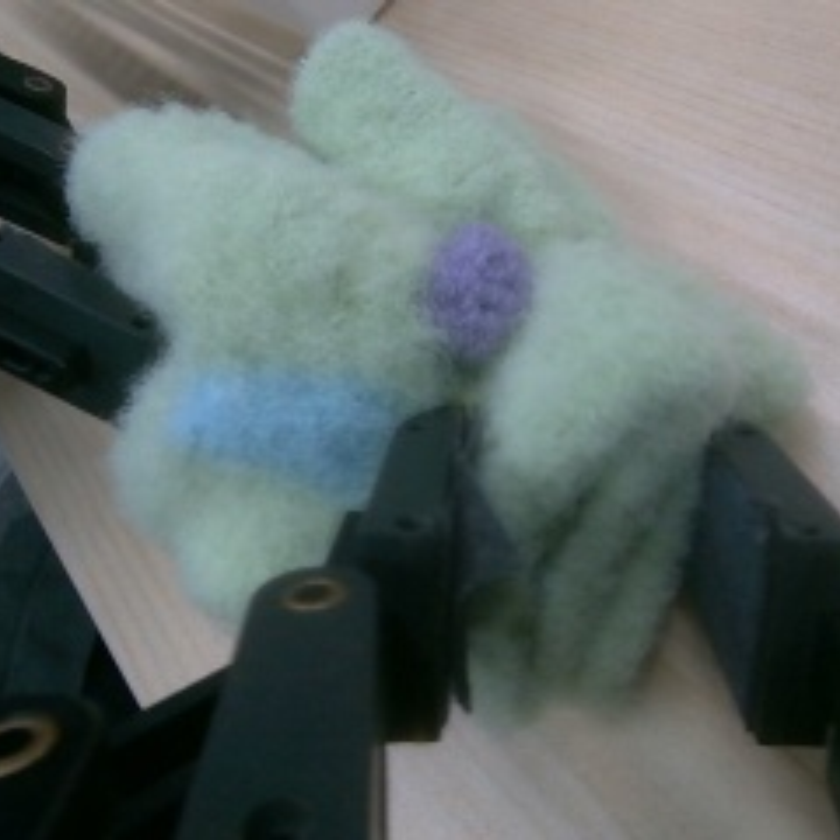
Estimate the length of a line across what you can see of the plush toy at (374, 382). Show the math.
Actual size ≈ 8.2 cm
Edges: (200, 598), (552, 162)
Size in the image = √((552 − 200)² + (598 − 162)²) = 560 px
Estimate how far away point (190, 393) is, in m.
0.095
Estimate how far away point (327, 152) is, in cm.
11.7
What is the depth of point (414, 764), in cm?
11.8
